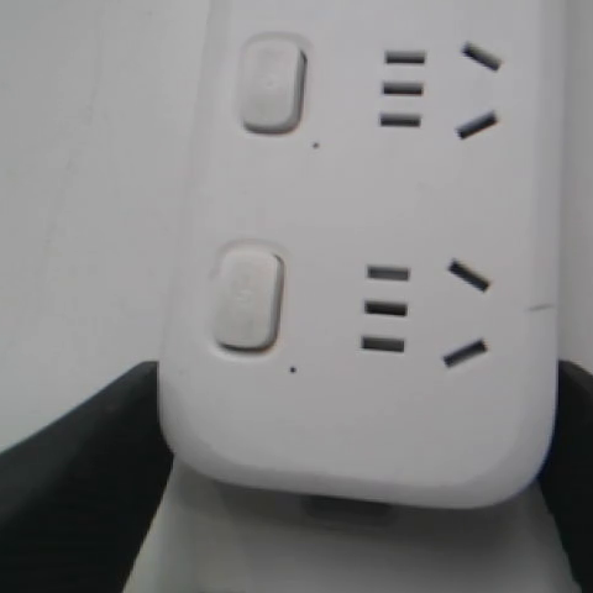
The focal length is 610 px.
Within the camera frame, is the power strip situated up or down from the switch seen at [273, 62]? Down.
Is the switch too wide relative to a 1 inch gripper opening? No.
